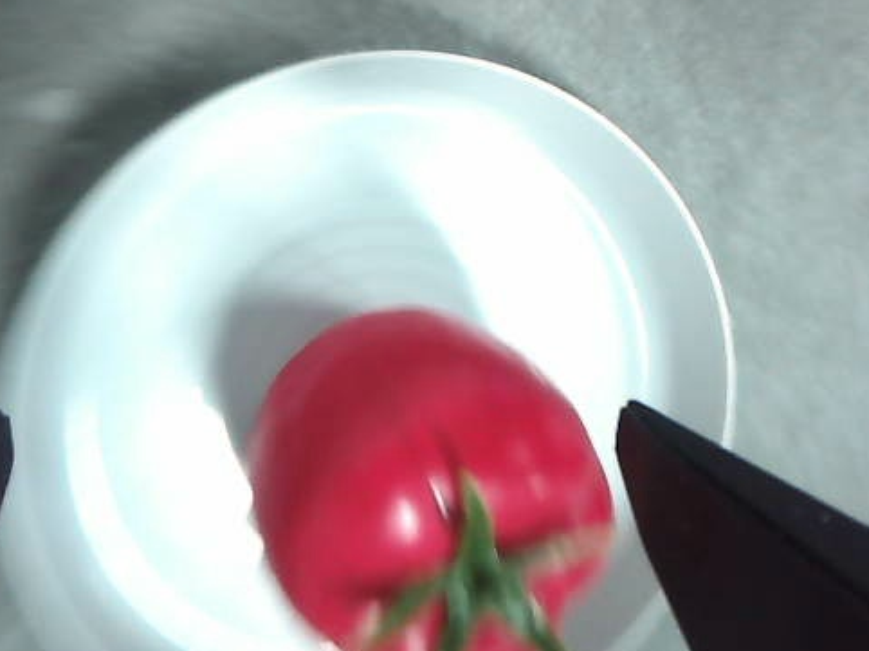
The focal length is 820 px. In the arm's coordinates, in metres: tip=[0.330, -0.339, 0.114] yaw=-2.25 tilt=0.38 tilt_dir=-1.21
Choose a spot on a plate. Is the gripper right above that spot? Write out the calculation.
Plate: at (181, 159)
Where the gripper would land: (255, 338)
Error right in the picture ≈ -0.019 m
Error up in the picture ≈ 0.044 m
Picture right, in the arm's axes = (cos(yaw), sin(yaw)) = (cos(-2.25), sin(-2.25)) = (-0.628, -0.778)
Picture up, in the arm's axes = (-sin(yaw), cos(yaw)) = (0.778, -0.628)
Move = error right * picture right + error up * picture up = -0.019 * (-0.628, -0.778) + 0.044 * (0.778, -0.628) = (0.046, -0.013) m
Target = tip + move = (0.330, -0.339) + (0.046, -0.013) = (0.376, -0.352) m
Distance to move = sqrt(0.046^2 + (-0.013)^2) = 0.048 m
Lined up (within 0.02 m)? 0.048 >= 0.02, so no
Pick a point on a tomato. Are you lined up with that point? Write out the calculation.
Tomato: at (431, 484)
Where the gripper would land: (255, 338)
Error right in the picture ≈ 0.023 m
Error up in the picture ≈ -0.015 m
Picture right, in the arm's axes = (cos(yaw), sin(yaw)) = (cos(-2.25), sin(-2.25)) = (-0.628, -0.778)
Picture up, in the arm's axes = (-sin(yaw), cos(yaw)) = (0.778, -0.628)
Move = error right * picture right + error up * picture up = 0.023 * (-0.628, -0.778) + (-0.015) * (0.778, -0.628) = (-0.026, -0.008) m
Target = tip + move = (0.330, -0.339) + (-0.026, -0.008) = (0.304, -0.347) m
Distance to move = sqrt((-0.026)^2 + (-0.008)^2) = 0.027 m
Lined up (within 0.02 m)? 0.027 >= 0.02, so no
